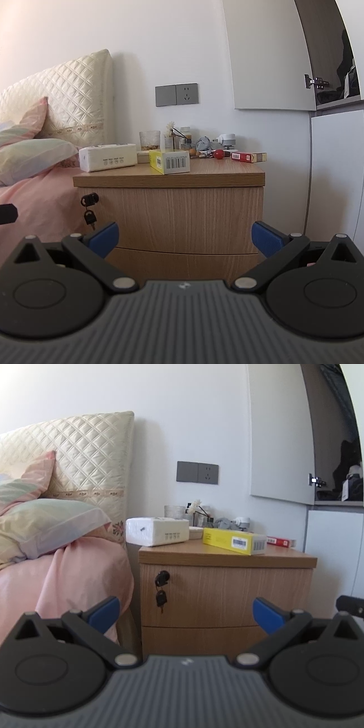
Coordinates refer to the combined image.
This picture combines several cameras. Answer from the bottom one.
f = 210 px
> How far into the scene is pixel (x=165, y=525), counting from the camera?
Maybe 45.3 cm.
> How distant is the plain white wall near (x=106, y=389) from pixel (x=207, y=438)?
roughly 54.5 cm
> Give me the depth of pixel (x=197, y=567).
Looks like 40.8 cm.
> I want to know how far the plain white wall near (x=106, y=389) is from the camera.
The camera is 71.2 cm from the plain white wall near (x=106, y=389).
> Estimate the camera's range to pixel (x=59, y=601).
23.6 cm, roughly.
